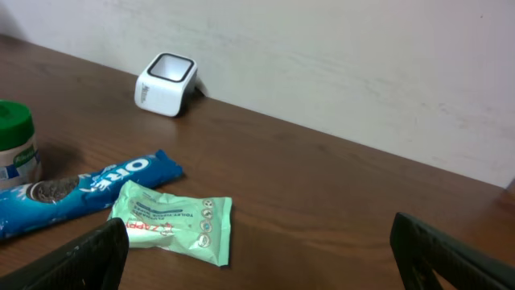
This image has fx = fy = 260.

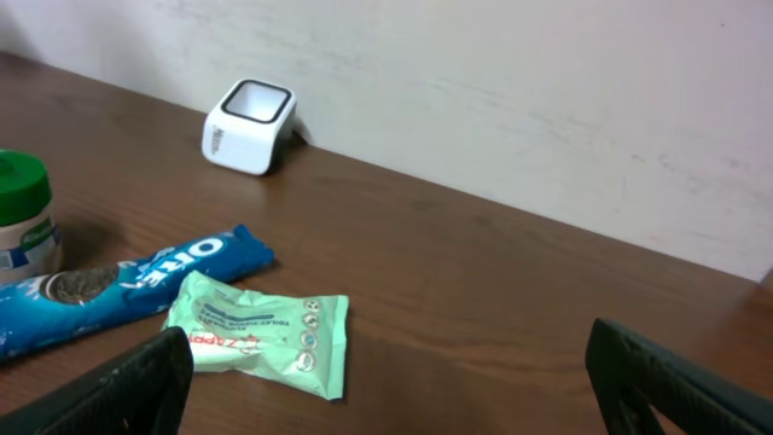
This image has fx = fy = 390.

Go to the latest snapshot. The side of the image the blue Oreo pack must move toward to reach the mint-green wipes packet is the right.
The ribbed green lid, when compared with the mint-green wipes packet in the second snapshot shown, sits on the left.
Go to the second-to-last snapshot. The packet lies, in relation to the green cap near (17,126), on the right side of it in the image.
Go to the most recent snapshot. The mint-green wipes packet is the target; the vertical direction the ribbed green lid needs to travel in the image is down.
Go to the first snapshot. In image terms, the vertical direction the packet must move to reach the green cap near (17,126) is up.
